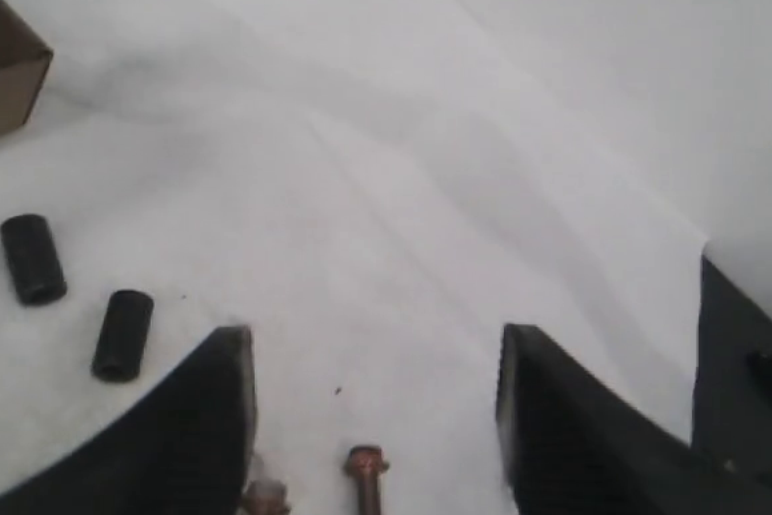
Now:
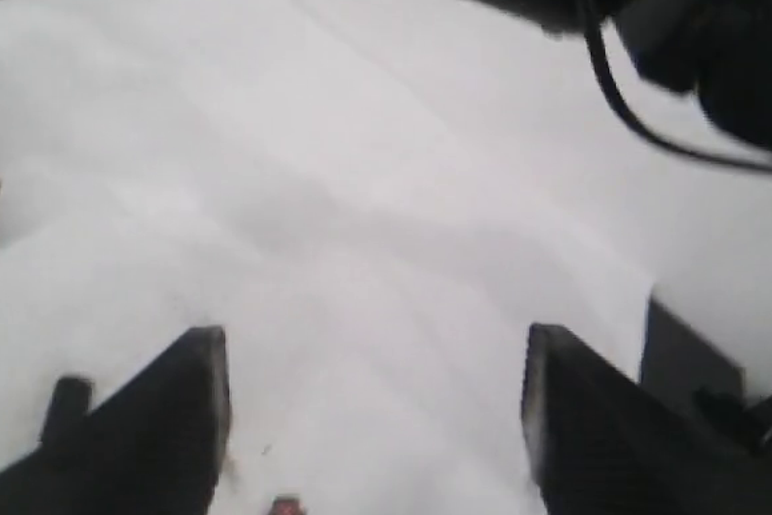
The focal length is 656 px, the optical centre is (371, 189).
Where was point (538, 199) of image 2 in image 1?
[621, 99]
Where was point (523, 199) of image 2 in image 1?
[607, 97]
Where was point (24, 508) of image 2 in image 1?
on the gripper
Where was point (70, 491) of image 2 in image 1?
on the gripper
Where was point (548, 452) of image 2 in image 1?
on the gripper
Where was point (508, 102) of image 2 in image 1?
out of view
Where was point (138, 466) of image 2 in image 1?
on the gripper
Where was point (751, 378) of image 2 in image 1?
out of view
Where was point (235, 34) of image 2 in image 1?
out of view
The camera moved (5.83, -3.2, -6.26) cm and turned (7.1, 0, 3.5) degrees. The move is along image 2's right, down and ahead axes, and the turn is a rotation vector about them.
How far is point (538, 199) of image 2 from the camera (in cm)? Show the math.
In image 1: (621, 99)
Lens distortion: small
With the camera's turn undone = (621, 99) rotated by (-7.1, 0, -3.5) degrees = (615, 166)
Parallax in x = 615 - 538 = 77 px
Pixels from centre = 615 - 371 = 244 px
Depth = (focal length * move right - pixels from centre * move ahead) / parallax = (656 * 5.83 - 244 * (-6.26)) / 77 = (3824.48 - (-1527.44)) / 77 = 5351.92 / 77 = 69.5 cm
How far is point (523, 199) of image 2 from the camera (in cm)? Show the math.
In image 1: (607, 97)
Lens distortion: small
With the camera's turn undone = (607, 97) rotated by (-7.1, 0, -3.5) degrees = (601, 165)
Parallax in x = 601 - 523 = 78 px
Pixels from centre = 601 - 371 = 230 px
Depth = (focal length * move right - pixels from centre * move ahead) / parallax = (656 * 5.83 - 230 * (-6.26)) / 78 = (3824.48 - (-1439.8)) / 78 = 5264.28 / 78 = 67.5 cm
